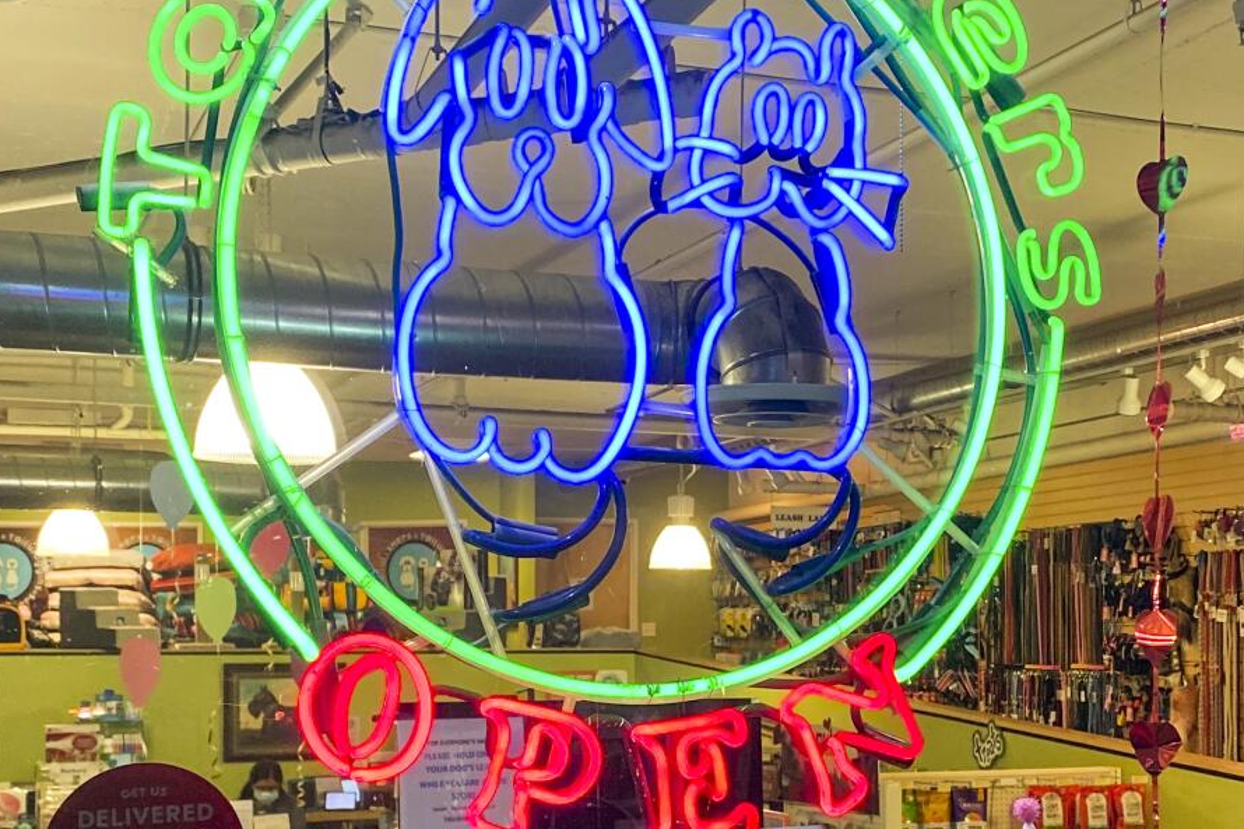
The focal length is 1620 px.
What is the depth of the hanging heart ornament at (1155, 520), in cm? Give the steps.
Edges: (1162, 494), (1154, 554)
Real size: about 9.7 cm
Size in pixels = sqrt((1162 - 1154)^2 + (554 - 494)^2) = 61 px
Depth = focal length * real size / size in pixels = 1620 * 9.7 / 61 = 257.6 cm
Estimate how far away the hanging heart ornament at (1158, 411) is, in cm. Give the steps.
Edges: (1163, 380), (1153, 434)
Real size: about 9.1 cm
Size in pixels = sqrt((1163 - 1153)^2 + (434 - 380)^2) = 55 px
Depth = focal length * real size / size in pixels = 1620 * 9.1 / 55 = 268.0 cm
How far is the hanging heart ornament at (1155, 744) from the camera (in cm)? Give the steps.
Edges: (1155, 720), (1155, 776)
Real size: about 8.8 cm
Size in pixels = 776 - 720 = 56 px
Depth = focal length * real size / size in pixels = 1620 * 8.8 / 56 = 254.6 cm
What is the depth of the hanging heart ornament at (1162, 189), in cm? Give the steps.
Edges: (1162, 158), (1162, 216)
Real size: about 9.4 cm
Size in pixels = 216 - 158 = 58 px
Depth = focal length * real size / size in pixels = 1620 * 9.4 / 58 = 262.6 cm
